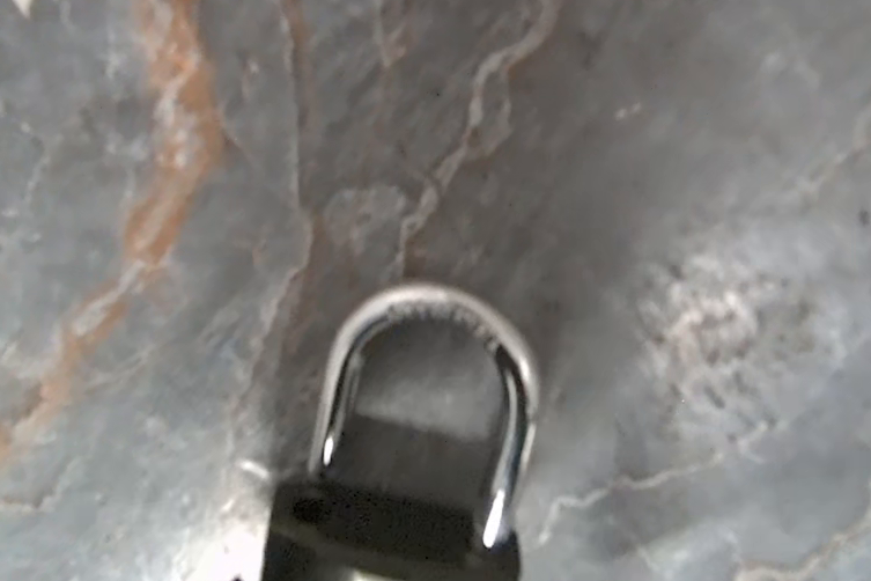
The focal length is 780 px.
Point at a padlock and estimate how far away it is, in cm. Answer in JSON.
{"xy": [391, 574], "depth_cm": 9.0}
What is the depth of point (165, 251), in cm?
9.7
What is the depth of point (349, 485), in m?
0.101
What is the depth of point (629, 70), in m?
0.087
